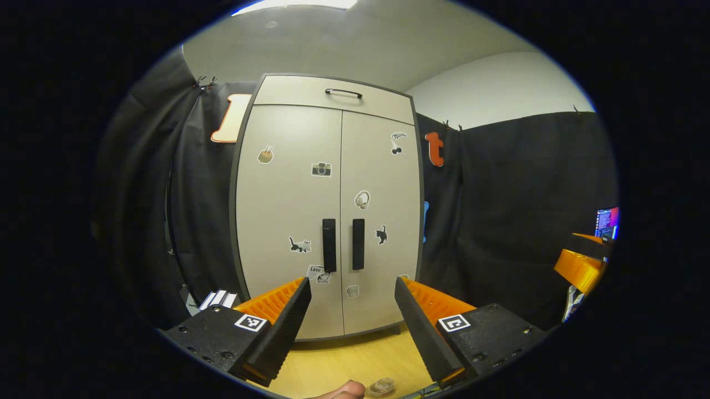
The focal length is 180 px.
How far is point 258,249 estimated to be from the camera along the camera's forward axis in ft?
1.12

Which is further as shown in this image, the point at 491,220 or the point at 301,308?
the point at 491,220

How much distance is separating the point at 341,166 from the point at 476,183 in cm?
104.5

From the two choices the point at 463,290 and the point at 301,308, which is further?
the point at 463,290

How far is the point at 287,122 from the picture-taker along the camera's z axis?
1.213 ft

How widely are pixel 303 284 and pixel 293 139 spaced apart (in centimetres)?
36.2

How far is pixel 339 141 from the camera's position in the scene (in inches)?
16.32

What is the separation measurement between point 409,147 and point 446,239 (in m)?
0.89

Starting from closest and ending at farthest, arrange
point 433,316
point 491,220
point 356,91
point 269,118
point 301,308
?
point 433,316
point 301,308
point 269,118
point 356,91
point 491,220

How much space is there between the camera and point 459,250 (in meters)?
1.07

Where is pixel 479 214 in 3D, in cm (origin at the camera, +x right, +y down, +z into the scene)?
(82.5, 9.2, 96.3)

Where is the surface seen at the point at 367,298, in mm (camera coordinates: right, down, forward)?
(36, 314, 435)

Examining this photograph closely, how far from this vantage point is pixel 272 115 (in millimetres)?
356

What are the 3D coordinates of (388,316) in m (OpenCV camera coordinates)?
(0.108, 0.423, 0.460)

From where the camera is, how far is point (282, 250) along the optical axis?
1.187 ft

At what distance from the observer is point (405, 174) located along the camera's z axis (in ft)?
1.57

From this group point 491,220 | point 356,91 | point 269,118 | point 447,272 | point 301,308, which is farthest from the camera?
point 447,272

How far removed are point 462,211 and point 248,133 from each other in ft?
4.26

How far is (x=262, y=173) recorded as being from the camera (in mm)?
350

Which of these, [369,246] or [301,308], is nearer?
[301,308]

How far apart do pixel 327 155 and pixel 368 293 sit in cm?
43.2

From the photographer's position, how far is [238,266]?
1.054 feet

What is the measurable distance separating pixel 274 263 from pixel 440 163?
109.2 centimetres
